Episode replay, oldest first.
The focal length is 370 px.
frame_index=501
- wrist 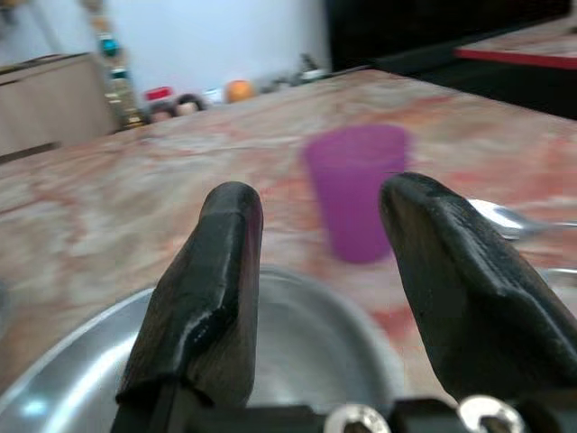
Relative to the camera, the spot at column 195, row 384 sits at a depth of 65 millimeters.
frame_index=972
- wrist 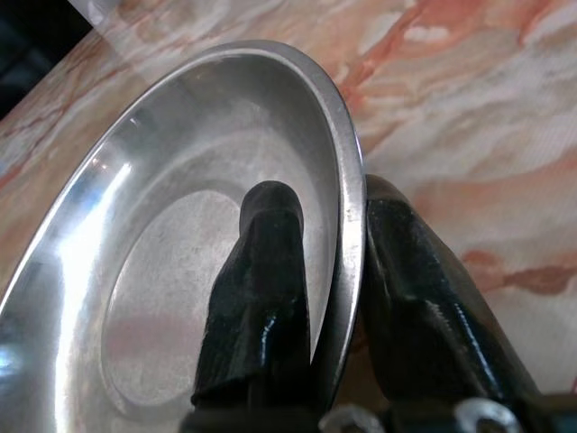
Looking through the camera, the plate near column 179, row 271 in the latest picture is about 161 millimeters away.
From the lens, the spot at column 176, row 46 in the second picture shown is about 396 millimeters away.
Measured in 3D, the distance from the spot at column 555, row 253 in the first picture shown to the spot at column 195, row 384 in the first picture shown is 249 millimeters.
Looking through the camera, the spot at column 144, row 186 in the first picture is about 485 millimeters away.
